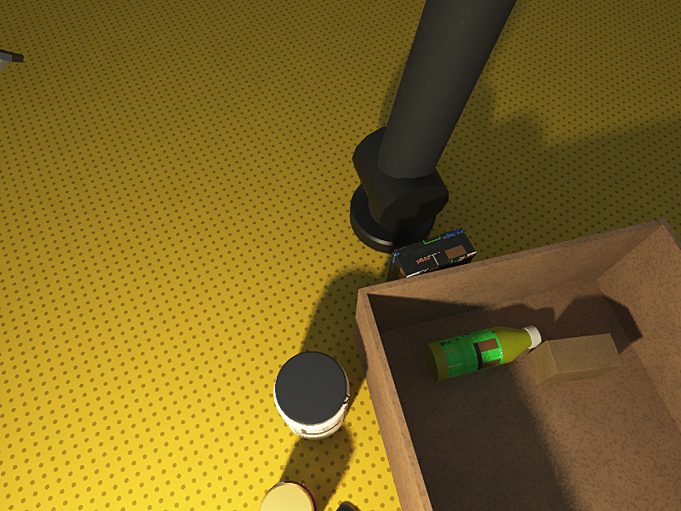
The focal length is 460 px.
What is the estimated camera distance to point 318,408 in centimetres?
50.6

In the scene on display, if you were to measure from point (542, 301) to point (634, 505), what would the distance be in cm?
28.1

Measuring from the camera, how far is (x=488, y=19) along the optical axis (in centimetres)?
42.1

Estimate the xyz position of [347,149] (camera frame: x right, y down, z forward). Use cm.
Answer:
(1.3, -19.5, 84.1)

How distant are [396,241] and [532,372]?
0.271 meters

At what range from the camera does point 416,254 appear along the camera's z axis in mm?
545

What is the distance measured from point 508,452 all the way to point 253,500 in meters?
0.335

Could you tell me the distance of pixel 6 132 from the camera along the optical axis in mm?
850

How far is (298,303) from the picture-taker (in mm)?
698

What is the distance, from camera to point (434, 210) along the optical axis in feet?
2.207

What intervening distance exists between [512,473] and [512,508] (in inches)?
1.58

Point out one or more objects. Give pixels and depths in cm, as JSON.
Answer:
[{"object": "bottle", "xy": [478, 350], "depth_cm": 61.2}, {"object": "jar", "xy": [312, 394], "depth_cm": 51.3}, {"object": "box", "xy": [574, 358], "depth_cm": 58.6}]

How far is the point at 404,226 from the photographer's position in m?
0.686

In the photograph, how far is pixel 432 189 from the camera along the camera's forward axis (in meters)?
0.618

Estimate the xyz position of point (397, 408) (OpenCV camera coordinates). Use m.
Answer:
(0.058, 0.155, 0.465)

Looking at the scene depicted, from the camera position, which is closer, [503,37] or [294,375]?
[294,375]

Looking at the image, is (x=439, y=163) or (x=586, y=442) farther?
(x=439, y=163)

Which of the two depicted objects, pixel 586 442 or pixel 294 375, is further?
pixel 586 442
